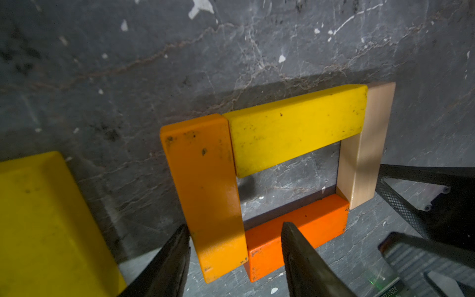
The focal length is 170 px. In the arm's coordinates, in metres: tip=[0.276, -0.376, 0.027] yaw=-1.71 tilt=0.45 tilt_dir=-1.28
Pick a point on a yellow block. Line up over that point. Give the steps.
Yellow block: at (282, 129)
Where the gripper would land: (236, 235)
Offset right in the image ≈ 0.024 m
Offset up in the image ≈ 0.057 m
Image right, in the arm's axes = (cos(yaw), sin(yaw)) = (cos(-1.71), sin(-1.71)) = (-0.139, -0.990)
Image up, in the arm's axes = (-sin(yaw), cos(yaw)) = (0.990, -0.139)
Move = offset right × image right + offset up × image up = 0.024 × (-0.139, -0.990) + 0.057 × (0.990, -0.139) = (0.053, -0.032) m
Target = tip + move = (0.276, -0.376) + (0.053, -0.032) = (0.329, -0.408) m
Length of the move = √(0.053² + (-0.032)²) = 0.062 m
Lined up before moving (within 0.02 m)? 0.062 ≥ 0.02, so no
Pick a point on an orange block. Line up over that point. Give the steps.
Orange block: at (197, 139)
Where the gripper would land: (236, 235)
Offset right in the image ≈ -0.019 m
Offset up in the image ≈ 0.056 m
Image right, in the arm's axes = (cos(yaw), sin(yaw)) = (cos(-1.71), sin(-1.71)) = (-0.139, -0.990)
Image up, in the arm's axes = (-sin(yaw), cos(yaw)) = (0.990, -0.139)
Move = offset right × image right + offset up × image up = -0.019 × (-0.139, -0.990) + 0.056 × (0.990, -0.139) = (0.058, 0.011) m
Target = tip + move = (0.276, -0.376) + (0.058, 0.011) = (0.334, -0.365) m
Length of the move = √(0.058² + 0.011²) = 0.059 m
Lined up before moving (within 0.02 m)? 0.059 ≥ 0.02, so no
